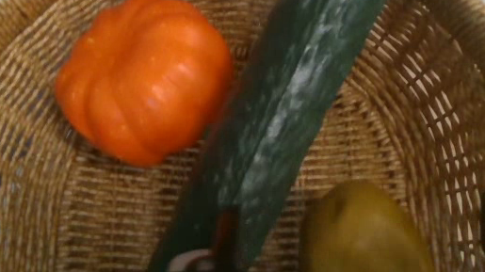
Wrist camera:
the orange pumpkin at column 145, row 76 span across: 8 cm.
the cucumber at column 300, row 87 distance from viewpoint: 21 cm.
